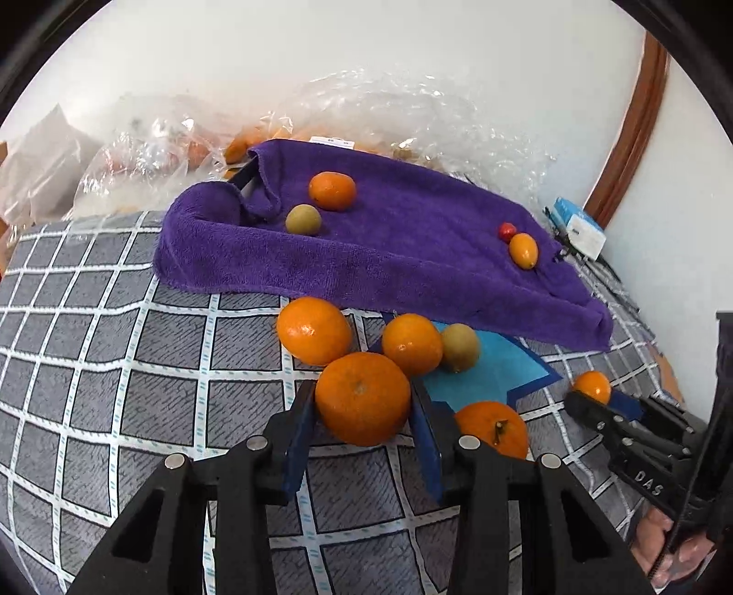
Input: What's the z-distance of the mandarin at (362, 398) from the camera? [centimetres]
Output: It's about 10.1 cm away.
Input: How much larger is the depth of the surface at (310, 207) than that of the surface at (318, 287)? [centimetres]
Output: Something like 3.4 cm.
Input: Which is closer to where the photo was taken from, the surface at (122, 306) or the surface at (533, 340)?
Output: The surface at (122, 306) is in front.
